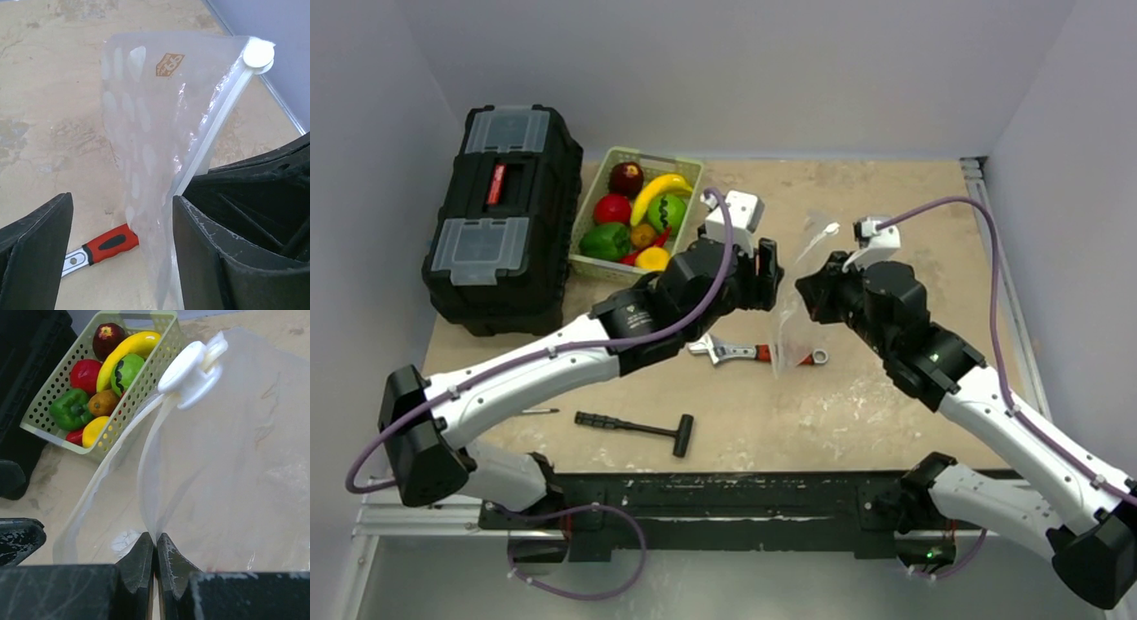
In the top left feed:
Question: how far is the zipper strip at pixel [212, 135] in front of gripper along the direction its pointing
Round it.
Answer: roughly 3 centimeters

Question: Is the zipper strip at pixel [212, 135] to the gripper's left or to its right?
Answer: right

